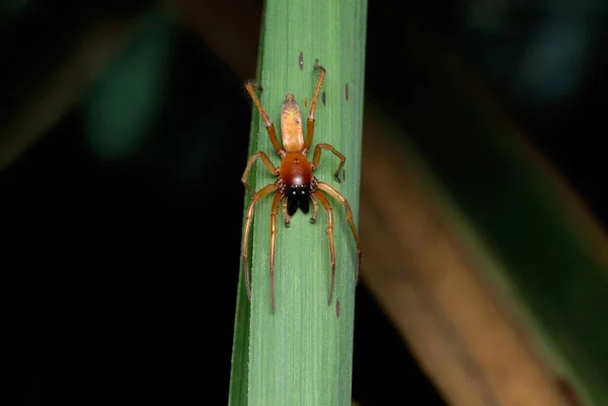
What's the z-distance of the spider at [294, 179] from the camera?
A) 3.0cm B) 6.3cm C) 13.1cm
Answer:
B)
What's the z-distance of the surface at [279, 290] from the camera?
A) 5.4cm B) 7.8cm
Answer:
A)
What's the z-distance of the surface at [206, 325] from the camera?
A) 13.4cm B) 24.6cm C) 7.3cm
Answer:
C)
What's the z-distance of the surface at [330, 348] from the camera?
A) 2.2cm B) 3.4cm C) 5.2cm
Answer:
C)
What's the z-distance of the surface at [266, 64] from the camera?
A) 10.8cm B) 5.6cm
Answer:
B)
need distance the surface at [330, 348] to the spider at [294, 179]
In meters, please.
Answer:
0.016m
